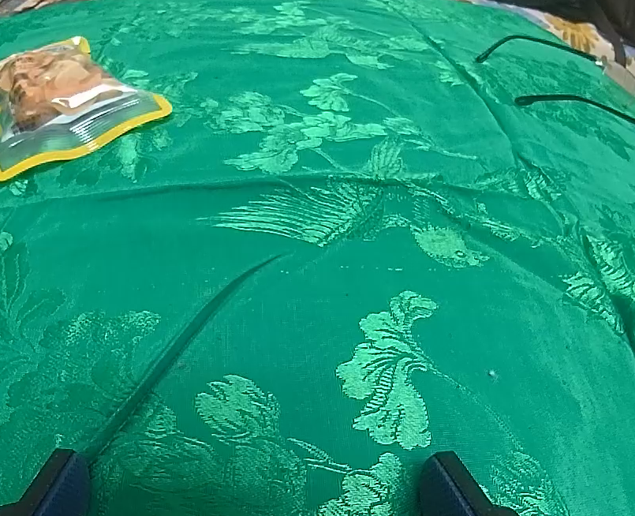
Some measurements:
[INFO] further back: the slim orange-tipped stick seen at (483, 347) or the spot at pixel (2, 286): Not found
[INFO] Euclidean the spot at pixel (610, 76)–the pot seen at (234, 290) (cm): No pot visible
